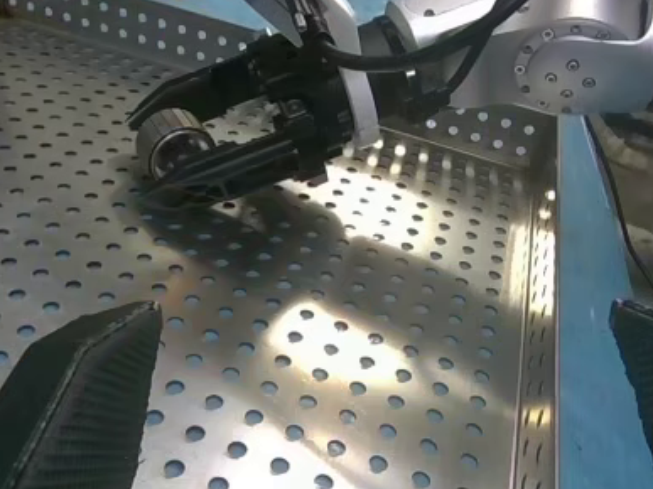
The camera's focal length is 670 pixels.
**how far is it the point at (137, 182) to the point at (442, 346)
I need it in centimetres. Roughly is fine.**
17 cm

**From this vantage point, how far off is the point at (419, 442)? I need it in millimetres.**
222 mm

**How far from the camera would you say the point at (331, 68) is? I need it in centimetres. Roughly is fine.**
29 cm

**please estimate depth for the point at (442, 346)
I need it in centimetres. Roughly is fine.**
27 cm

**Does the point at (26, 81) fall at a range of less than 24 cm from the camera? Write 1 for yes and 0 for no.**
0

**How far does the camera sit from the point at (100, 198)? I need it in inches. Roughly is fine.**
12 in

